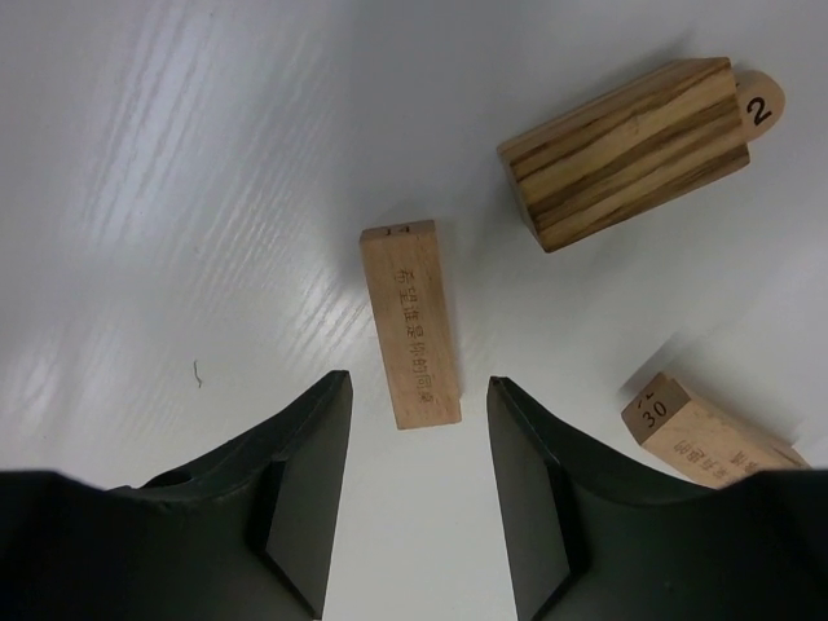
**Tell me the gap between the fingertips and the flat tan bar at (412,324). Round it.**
About 0.03m.

